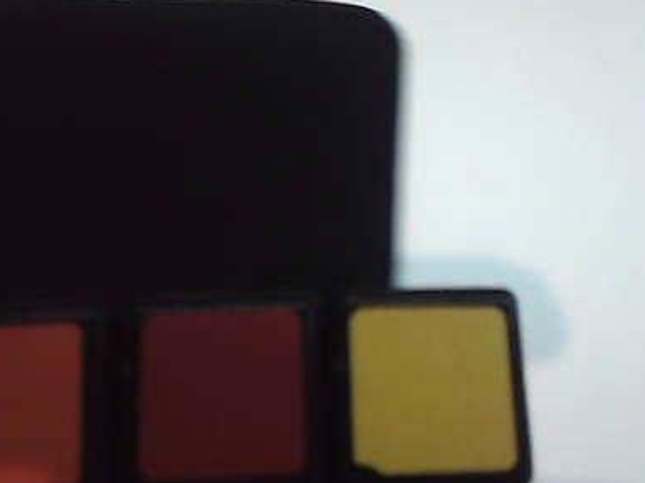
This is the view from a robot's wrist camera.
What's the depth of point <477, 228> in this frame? 0.220m
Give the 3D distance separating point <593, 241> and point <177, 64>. 0.136m
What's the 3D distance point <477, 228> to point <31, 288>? 0.128m
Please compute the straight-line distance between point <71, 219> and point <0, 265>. 0.023m
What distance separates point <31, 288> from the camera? 0.219m
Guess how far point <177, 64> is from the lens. 0.239m
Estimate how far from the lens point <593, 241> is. 0.217m
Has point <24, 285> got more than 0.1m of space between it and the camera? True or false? true
